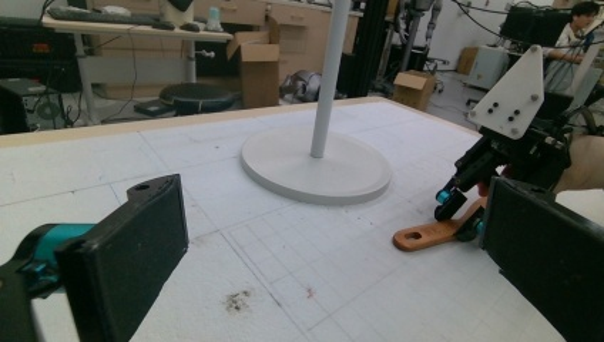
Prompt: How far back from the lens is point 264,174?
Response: 0.37 metres.

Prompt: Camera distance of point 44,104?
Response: 1.39 metres.

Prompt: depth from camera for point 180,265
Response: 0.25 metres.

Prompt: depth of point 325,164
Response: 0.42 metres.

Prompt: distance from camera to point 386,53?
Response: 3.53 metres.

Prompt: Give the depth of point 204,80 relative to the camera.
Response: 2.43 metres.

